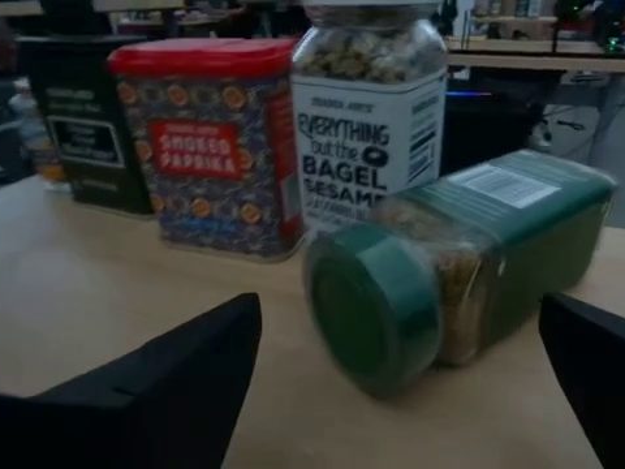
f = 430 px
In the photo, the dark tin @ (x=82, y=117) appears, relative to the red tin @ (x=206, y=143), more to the left.
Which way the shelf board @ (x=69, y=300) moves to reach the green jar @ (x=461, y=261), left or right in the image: right.
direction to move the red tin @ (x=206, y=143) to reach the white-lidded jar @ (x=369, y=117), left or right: right
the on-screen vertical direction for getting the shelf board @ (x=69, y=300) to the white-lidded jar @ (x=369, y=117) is up
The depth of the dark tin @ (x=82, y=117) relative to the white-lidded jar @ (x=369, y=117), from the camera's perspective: farther.
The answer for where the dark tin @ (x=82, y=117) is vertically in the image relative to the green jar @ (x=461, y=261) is up.
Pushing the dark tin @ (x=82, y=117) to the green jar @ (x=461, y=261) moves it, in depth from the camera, closer
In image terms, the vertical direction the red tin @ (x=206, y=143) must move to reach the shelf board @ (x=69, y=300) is down.
